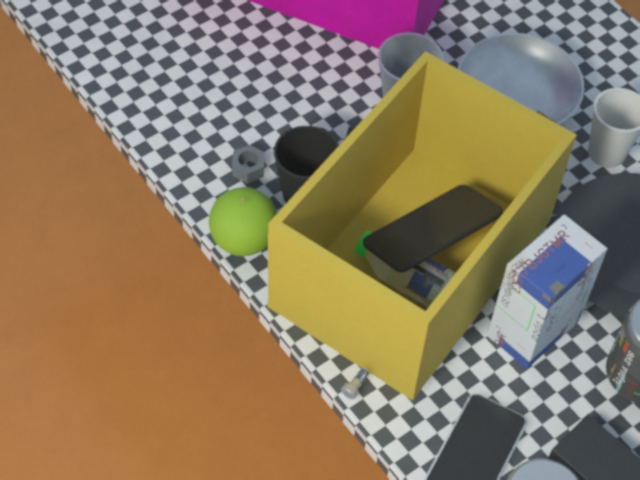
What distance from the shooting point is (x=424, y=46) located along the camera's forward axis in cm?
169.8

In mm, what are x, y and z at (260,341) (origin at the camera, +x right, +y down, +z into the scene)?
(-100, 170, 2268)

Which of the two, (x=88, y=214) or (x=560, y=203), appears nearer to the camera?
(x=560, y=203)

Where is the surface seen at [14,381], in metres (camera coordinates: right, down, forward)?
(-0.499, 0.231, 2.210)

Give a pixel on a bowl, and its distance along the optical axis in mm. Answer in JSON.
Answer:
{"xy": [527, 73], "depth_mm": 1756}

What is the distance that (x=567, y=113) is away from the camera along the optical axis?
66.69 inches

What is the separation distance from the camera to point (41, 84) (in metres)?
2.558

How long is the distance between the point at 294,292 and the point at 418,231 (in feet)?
0.545

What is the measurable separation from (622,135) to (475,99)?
0.201 meters

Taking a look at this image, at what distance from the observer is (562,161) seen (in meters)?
1.503

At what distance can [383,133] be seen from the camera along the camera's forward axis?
5.075ft

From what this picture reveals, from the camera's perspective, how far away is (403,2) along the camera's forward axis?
66.46 inches

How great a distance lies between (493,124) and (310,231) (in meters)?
0.247

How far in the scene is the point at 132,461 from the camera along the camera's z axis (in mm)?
2139

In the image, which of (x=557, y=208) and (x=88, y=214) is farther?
(x=88, y=214)

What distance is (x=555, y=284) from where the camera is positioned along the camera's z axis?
55.15 inches

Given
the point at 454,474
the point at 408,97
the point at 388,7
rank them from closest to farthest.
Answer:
1. the point at 454,474
2. the point at 408,97
3. the point at 388,7

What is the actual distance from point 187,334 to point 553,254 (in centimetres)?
98.0

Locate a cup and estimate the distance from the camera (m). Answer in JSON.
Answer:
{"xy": [301, 156], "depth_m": 1.628}
